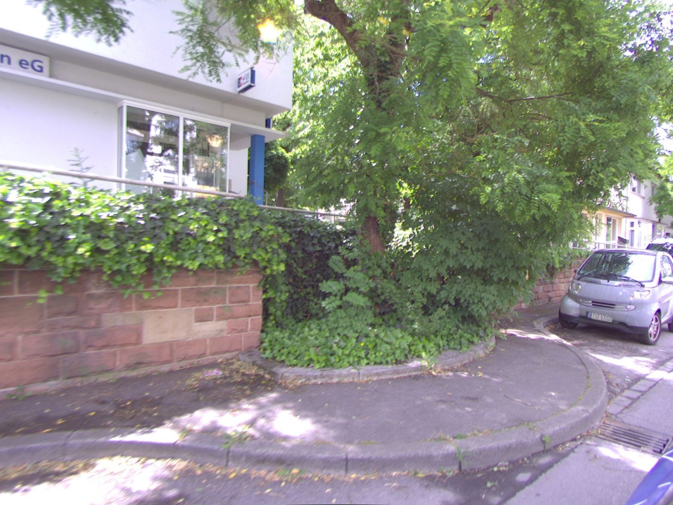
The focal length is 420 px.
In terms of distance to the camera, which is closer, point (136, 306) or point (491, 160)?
point (136, 306)

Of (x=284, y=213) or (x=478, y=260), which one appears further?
(x=284, y=213)

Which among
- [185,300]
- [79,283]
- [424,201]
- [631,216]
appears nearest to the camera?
[79,283]

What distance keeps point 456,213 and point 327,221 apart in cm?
212

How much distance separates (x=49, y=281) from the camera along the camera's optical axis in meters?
3.50

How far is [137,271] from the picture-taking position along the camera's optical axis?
385 centimetres

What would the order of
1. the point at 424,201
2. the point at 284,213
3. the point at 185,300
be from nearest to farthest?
the point at 185,300 < the point at 424,201 < the point at 284,213

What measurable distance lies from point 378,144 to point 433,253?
7.06 feet

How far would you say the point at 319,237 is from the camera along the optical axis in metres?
6.42

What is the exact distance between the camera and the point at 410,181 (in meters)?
5.37

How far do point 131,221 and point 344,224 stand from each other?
364 cm

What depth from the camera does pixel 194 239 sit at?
4078 millimetres

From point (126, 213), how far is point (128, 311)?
0.88 metres

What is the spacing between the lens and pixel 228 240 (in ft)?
14.2

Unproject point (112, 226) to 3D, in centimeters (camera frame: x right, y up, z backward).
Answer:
(-193, 22, -362)

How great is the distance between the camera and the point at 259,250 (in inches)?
177

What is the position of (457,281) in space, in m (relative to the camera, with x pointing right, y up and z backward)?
(1.53, -0.35, -5.27)

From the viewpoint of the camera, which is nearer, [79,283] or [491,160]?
[79,283]

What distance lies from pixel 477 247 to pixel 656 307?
391 centimetres

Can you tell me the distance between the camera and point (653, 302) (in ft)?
22.4

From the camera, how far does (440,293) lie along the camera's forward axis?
5236 mm

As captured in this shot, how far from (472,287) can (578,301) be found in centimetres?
364

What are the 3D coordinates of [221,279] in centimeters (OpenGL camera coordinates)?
(-123, -27, -448)
